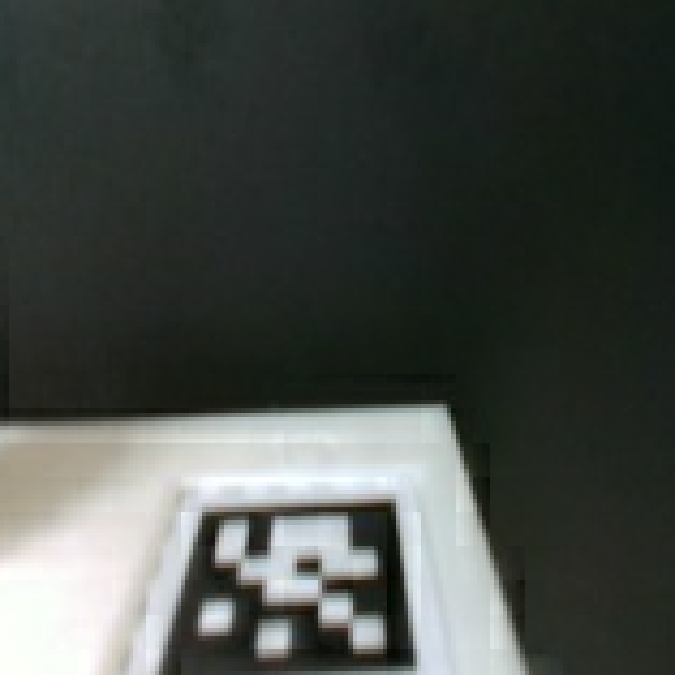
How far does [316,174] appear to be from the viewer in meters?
0.097

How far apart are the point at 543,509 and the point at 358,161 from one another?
4.2 centimetres

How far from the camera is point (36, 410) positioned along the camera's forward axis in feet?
0.334

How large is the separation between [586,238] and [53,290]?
0.077 metres

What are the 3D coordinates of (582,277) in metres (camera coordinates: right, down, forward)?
(0.036, -0.005, 0.100)

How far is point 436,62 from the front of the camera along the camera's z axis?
0.311ft

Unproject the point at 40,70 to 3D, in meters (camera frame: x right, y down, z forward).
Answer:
(-0.040, -0.020, 0.094)

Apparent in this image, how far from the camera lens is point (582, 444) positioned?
10.4 cm

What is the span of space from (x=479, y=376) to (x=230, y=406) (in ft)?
0.123

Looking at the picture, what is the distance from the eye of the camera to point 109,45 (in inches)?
3.69

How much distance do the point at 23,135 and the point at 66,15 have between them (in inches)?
0.45

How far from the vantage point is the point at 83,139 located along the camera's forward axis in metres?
0.096

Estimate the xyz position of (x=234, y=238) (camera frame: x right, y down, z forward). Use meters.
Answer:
(-0.015, -0.008, 0.098)

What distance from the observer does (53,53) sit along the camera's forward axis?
9.4 cm

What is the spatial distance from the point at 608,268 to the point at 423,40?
34 mm

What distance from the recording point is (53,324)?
0.100 metres

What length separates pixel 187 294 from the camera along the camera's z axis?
0.325 feet
